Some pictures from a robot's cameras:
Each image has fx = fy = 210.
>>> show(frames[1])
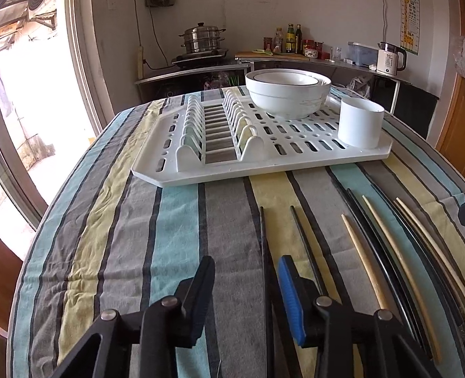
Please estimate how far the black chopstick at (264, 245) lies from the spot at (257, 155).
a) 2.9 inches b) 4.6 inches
b) 4.6 inches
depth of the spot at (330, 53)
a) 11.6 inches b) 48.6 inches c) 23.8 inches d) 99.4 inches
b) 48.6 inches
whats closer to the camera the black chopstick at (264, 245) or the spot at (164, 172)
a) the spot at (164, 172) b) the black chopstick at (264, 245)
b) the black chopstick at (264, 245)
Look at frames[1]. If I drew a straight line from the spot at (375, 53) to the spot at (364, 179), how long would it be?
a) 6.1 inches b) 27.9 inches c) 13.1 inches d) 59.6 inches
d) 59.6 inches
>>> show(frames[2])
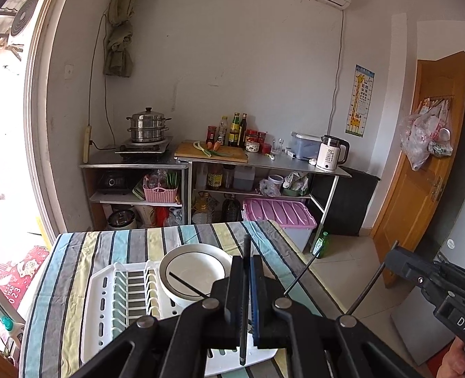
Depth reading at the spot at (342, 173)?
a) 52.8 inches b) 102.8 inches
a) 52.8 inches
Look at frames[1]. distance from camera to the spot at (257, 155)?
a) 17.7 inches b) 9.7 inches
b) 9.7 inches
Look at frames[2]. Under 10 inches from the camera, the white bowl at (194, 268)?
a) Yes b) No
b) No
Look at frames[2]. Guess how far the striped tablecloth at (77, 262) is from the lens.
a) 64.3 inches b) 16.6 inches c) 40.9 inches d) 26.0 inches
b) 16.6 inches
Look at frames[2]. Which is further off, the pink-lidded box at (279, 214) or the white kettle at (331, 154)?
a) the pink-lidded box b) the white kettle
a) the pink-lidded box
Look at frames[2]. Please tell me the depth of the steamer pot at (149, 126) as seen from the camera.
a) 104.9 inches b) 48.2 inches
b) 48.2 inches
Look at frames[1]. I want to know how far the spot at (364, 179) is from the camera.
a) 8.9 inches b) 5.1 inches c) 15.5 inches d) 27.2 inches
a) 8.9 inches
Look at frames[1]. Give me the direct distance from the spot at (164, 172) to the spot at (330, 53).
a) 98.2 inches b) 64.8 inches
b) 64.8 inches
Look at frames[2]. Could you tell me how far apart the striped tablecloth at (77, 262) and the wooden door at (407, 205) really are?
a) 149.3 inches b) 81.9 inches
b) 81.9 inches
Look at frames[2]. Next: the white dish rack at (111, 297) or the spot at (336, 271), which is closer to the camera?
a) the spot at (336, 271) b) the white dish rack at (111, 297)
b) the white dish rack at (111, 297)
